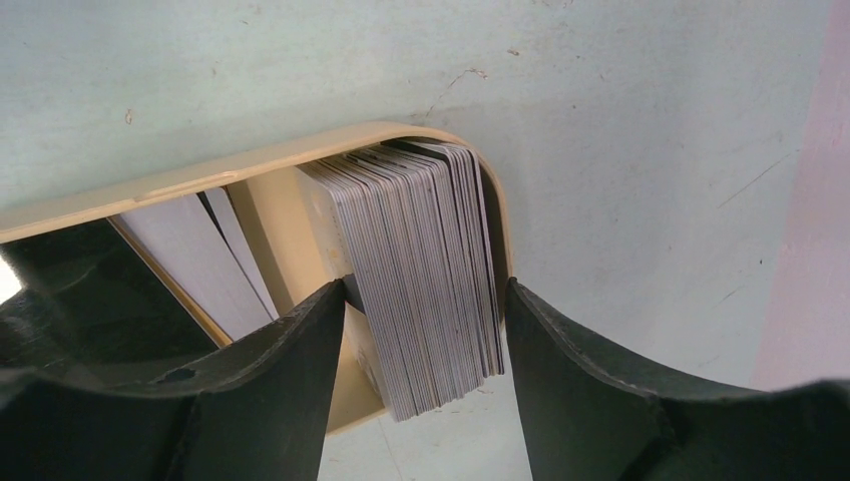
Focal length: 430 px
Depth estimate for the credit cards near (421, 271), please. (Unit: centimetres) 13.1 centimetres
